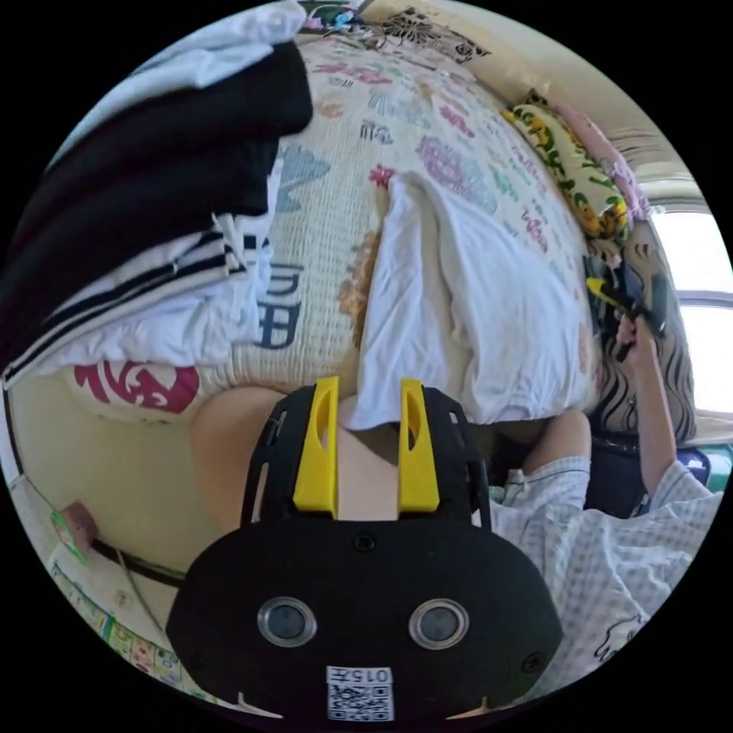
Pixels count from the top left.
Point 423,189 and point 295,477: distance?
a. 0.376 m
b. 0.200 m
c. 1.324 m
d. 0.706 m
a
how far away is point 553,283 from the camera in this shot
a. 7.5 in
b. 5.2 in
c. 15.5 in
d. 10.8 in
c
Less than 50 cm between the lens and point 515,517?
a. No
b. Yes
b
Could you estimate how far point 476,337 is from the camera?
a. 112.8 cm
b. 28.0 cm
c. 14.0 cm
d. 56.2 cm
b
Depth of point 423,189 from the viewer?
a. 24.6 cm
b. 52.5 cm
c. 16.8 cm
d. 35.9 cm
a
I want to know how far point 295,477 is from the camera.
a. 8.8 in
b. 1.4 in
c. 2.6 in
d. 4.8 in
c
